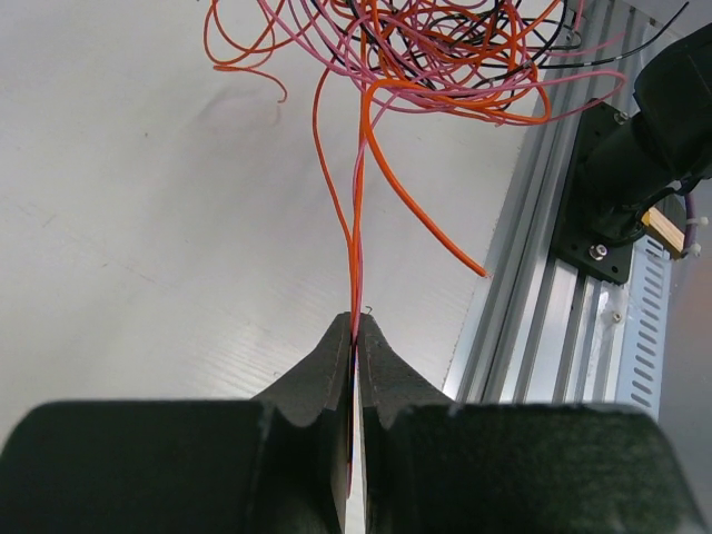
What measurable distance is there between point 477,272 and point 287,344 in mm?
153

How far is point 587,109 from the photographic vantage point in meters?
0.435

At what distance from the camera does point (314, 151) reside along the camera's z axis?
33.0 centimetres

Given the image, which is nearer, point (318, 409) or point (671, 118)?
point (318, 409)

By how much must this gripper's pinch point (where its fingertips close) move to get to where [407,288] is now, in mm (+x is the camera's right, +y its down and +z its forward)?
(37, -7, 160)

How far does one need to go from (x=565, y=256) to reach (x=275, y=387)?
0.333m

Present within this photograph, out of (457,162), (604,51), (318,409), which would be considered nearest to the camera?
(318,409)

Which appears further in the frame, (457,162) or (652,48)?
(652,48)

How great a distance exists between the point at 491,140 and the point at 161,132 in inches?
10.68

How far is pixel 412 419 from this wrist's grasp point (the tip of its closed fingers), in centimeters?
11.8

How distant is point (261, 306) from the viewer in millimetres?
275

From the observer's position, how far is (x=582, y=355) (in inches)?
13.00

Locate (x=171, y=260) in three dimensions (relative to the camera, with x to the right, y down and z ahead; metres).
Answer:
(-0.116, -0.008, 0.270)

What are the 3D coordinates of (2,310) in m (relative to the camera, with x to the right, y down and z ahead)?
(-0.195, 0.020, 0.237)

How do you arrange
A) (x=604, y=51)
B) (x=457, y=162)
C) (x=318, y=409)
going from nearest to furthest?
1. (x=318, y=409)
2. (x=457, y=162)
3. (x=604, y=51)

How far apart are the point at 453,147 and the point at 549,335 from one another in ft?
0.566

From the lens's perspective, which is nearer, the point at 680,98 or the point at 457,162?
the point at 680,98

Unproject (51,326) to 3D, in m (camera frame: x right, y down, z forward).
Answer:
(-0.170, 0.029, 0.240)

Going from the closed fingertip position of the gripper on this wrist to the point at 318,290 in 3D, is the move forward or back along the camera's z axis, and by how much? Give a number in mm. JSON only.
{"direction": "forward", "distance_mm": 140}

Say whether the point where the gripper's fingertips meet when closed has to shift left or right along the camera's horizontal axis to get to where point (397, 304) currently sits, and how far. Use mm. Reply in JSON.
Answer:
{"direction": "right", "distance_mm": 29}

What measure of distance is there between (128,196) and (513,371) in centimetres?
28.7

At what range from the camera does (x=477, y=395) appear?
298mm

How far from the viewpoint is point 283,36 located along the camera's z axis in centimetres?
36.6

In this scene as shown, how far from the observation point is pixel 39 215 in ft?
0.853

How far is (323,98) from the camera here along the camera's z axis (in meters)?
0.352

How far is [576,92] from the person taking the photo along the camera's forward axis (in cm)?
45.4

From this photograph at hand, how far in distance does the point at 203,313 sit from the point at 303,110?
17.8cm
